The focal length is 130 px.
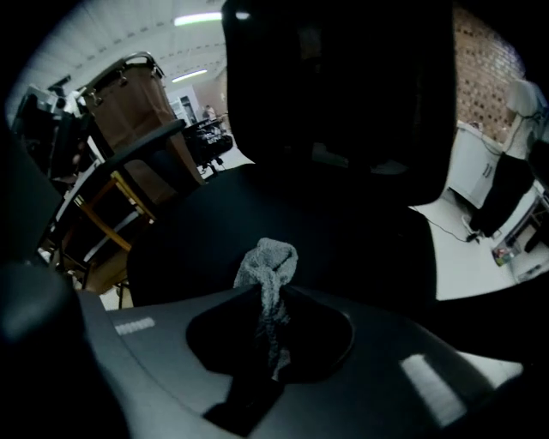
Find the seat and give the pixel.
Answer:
(343, 240)

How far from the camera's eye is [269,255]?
11.1 centimetres

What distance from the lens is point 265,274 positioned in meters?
0.101

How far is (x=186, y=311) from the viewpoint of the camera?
47 mm

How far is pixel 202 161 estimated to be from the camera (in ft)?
3.241

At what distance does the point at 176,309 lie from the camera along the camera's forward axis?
4.5cm

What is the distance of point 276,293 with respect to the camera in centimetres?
9.4

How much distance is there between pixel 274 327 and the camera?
9.0 cm

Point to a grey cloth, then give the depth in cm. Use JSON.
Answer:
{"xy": [267, 273], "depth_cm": 10.2}

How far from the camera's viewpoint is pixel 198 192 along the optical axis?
12.13 inches
